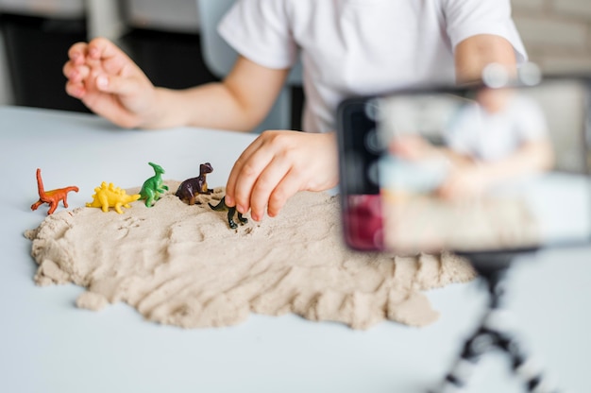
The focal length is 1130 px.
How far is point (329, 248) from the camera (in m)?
1.013
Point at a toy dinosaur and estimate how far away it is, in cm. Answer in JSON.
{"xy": [111, 198], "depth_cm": 109.1}
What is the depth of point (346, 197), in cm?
78.4
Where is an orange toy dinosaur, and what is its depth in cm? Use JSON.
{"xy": [51, 196], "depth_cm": 111.0}
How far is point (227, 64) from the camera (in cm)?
154.2
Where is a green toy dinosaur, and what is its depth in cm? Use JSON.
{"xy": [153, 186], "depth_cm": 111.0}
